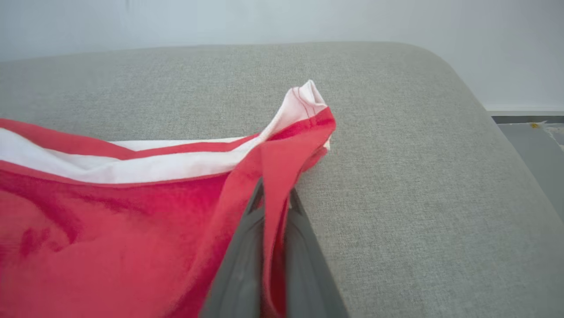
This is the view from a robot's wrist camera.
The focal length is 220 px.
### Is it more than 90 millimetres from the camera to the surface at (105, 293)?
yes

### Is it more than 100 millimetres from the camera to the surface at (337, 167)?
yes

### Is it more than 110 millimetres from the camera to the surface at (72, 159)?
yes

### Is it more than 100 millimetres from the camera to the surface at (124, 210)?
yes

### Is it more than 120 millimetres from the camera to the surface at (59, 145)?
yes

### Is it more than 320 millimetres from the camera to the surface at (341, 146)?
no

